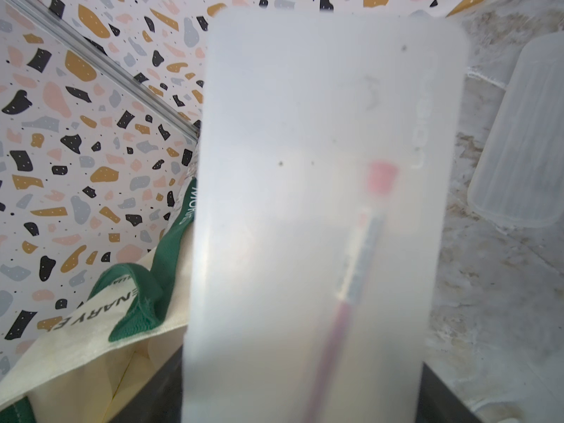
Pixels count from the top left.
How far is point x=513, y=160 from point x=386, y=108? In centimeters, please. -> Estimated: 29.7 centimeters.
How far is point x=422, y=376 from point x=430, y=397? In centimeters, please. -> Estimated: 0.6 centimeters.
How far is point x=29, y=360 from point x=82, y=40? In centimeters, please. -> Estimated: 70.9 centimeters.
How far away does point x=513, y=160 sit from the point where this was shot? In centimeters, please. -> It's about 24.7 centimeters away.
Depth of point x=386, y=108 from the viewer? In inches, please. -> 2.3 inches from the camera.
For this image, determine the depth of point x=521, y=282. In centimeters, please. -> 20.9 centimeters or so.
